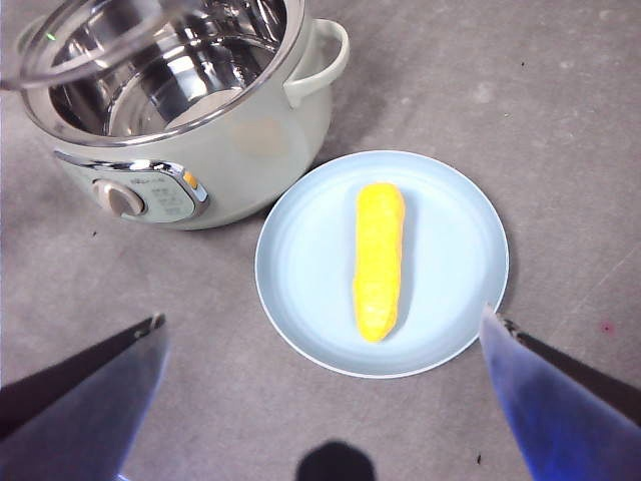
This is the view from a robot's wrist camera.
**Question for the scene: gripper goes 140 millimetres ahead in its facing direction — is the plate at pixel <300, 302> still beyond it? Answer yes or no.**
yes

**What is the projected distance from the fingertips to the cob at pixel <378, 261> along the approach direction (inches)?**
7.9 inches in the pointing direction.

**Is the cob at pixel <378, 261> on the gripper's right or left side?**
That's right.

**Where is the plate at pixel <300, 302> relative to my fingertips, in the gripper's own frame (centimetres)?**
Measured from the fingertips in the end effector's frame, the plate at pixel <300, 302> lies 2.2 centimetres left, 11.0 centimetres down and 21.2 centimetres forward.

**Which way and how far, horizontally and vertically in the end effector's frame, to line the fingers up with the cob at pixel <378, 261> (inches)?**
To line the gripper up with the cob at pixel <378, 261> in its own frame, it should move 1.5 inches right and 2.7 inches down.

